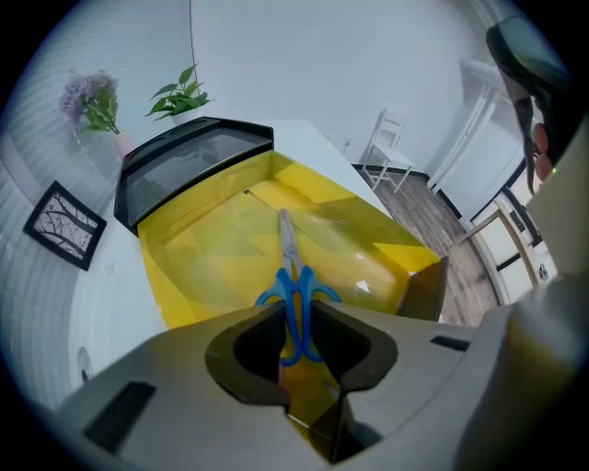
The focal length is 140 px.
Find the box floor. Give the pixel, then the depth in m. If it isn't there, say N/A. Answer: 213,268, 0.13 meters
In this image, which is closer: the spot at pixel 352,271 or the spot at pixel 226,194? Answer: The spot at pixel 352,271 is nearer.
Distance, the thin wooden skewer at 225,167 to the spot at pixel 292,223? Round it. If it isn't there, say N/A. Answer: N/A
